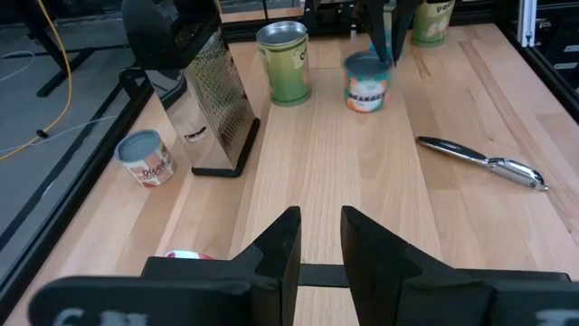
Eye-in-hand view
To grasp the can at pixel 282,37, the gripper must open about 0.062 m.
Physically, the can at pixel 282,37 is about 0.118 m in length.
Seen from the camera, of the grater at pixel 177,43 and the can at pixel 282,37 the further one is the can.
